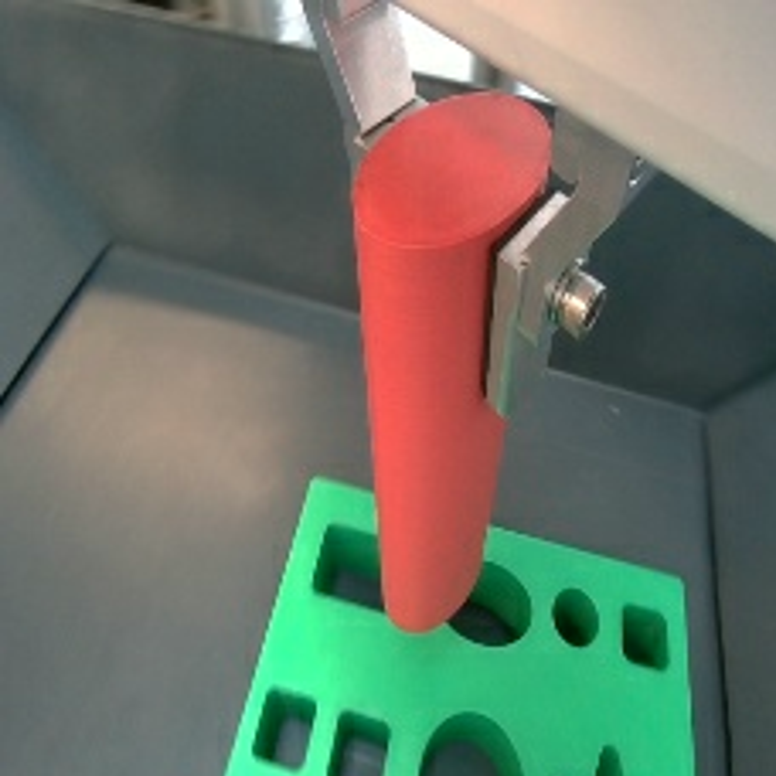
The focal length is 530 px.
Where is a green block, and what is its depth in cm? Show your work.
Position in the image: (587, 685)
Endpoints: (256, 675), (685, 675)
Span in pixels = 685 − 256 = 429 px
True span ≈ 23.2 cm
Distance from the camera = focal length × true span / span in pixels = 530 × 23.2 / 429 = 28.7 cm
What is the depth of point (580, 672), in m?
0.288
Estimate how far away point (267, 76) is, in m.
0.369
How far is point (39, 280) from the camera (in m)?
0.436
